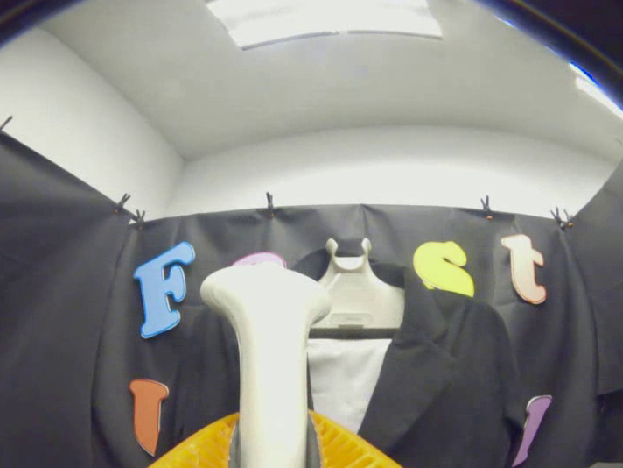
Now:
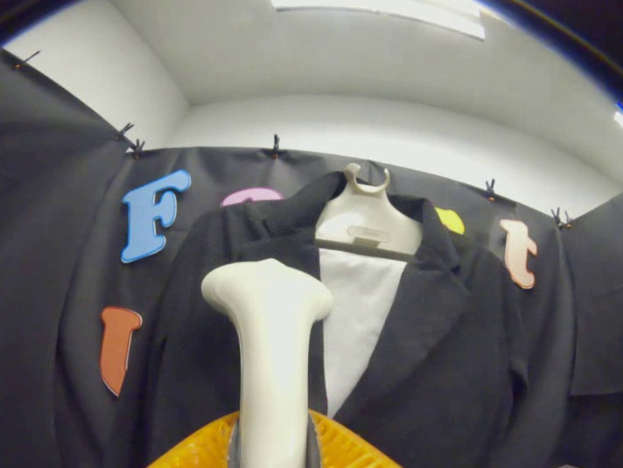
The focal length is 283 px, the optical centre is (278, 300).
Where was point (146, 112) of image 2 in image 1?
[141, 180]
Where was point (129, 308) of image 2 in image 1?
[154, 379]
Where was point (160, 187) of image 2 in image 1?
[167, 262]
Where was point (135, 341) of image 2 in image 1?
[164, 409]
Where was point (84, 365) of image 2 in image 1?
[120, 433]
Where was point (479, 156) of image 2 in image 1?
[474, 171]
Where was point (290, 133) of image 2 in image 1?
[283, 184]
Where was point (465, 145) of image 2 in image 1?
[453, 163]
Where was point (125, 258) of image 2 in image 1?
[145, 333]
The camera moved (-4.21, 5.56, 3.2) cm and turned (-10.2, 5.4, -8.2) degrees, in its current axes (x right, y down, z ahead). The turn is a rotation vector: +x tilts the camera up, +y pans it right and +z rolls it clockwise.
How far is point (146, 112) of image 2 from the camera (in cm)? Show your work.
In image 1: (141, 180)
Lens distortion: too large to triangulate
Depth by eye ≈ 135.5 cm
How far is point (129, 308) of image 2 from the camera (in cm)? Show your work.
In image 1: (154, 379)
Lens distortion: too large to triangulate
Depth by eye ≈ 76.1 cm
